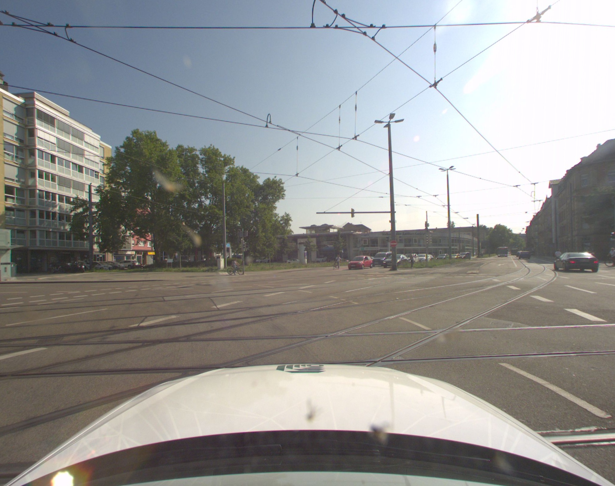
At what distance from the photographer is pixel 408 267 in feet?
98.2

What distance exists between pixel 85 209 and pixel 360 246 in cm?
5821

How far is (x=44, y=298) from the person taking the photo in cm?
1130

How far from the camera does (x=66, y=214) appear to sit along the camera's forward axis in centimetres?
4213

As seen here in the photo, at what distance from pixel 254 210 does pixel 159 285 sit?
35.4 meters

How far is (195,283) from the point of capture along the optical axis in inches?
662

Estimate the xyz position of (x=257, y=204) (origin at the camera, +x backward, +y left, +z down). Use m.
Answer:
(-54.97, 9.53, -7.06)

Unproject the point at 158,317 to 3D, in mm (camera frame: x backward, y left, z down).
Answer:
(-7260, 3853, 1900)

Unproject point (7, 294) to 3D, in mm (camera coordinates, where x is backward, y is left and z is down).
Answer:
(-12806, 13969, 2345)

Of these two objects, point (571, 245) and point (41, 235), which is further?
point (571, 245)

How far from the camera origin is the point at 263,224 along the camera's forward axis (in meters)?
50.6

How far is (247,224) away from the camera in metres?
60.3

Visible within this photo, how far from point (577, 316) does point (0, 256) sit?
1399 inches

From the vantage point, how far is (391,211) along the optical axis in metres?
26.8

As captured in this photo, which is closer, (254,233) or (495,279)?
(495,279)

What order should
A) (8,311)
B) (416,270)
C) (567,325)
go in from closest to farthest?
(567,325), (8,311), (416,270)

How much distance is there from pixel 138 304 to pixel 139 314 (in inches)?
64.7

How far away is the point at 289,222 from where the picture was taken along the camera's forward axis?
183 ft

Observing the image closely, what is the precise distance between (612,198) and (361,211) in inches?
1684

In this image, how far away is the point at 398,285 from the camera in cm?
1395

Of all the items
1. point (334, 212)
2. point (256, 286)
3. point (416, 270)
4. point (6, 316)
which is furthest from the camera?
point (334, 212)

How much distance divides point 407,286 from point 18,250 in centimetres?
4818
